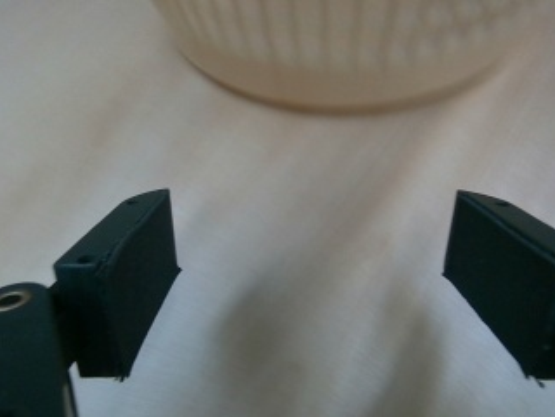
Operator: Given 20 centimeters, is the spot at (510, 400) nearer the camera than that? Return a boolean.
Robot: true
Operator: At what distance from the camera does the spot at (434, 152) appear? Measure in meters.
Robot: 0.146 meters
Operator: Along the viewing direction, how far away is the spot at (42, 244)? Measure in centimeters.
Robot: 13.7 centimeters
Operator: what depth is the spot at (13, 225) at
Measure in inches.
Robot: 5.6 inches
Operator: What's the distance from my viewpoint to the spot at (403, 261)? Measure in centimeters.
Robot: 12.5 centimeters
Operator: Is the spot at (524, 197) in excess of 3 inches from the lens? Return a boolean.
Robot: true
